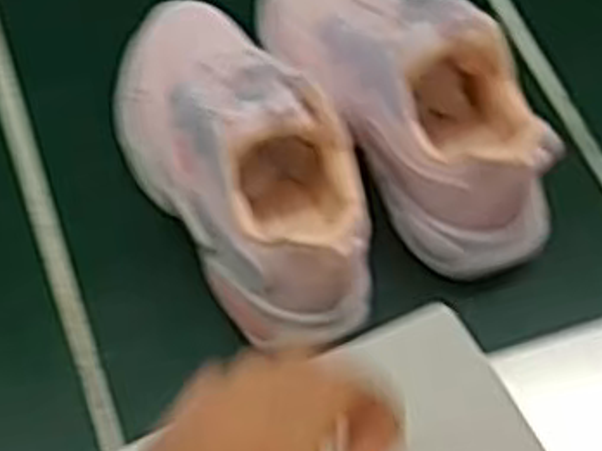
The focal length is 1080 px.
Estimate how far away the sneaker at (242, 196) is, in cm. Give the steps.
Opposite edges: (147, 12), (360, 330)
Actual size across the line of sight ~ 20.2 cm
Apparent size = sqrt((360 - 147)**2 + (330 - 12)**2) = 383 px
Depth = focal length * actual size / apparent size = 1080 * 20.2 / 383 = 57.0 cm
